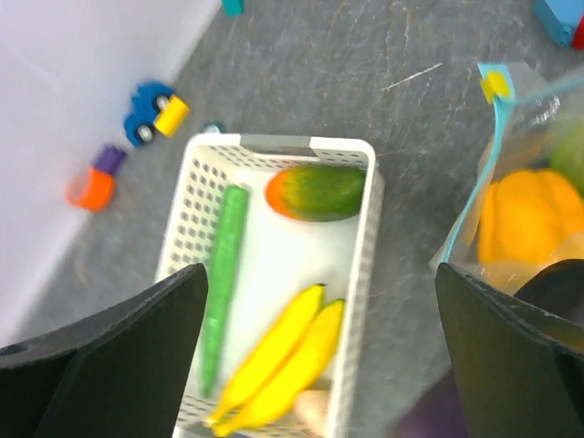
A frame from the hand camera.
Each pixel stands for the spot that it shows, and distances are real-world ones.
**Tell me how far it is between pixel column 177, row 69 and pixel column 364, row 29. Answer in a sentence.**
The straight-line distance between pixel column 177, row 69 and pixel column 364, row 29 is 27.6 centimeters.

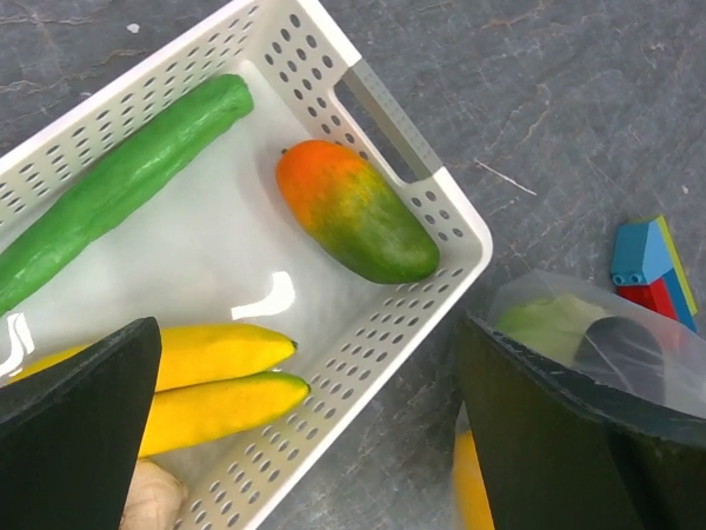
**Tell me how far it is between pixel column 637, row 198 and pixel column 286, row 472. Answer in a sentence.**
The straight-line distance between pixel column 637, row 198 and pixel column 286, row 472 is 43.0 centimeters.

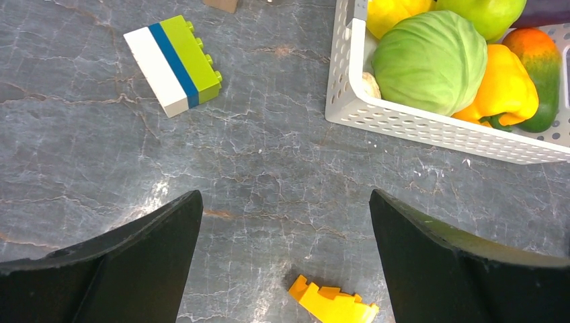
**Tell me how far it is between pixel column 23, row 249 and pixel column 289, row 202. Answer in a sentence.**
The straight-line distance between pixel column 23, row 249 and pixel column 289, row 202 is 20.2 centimeters.

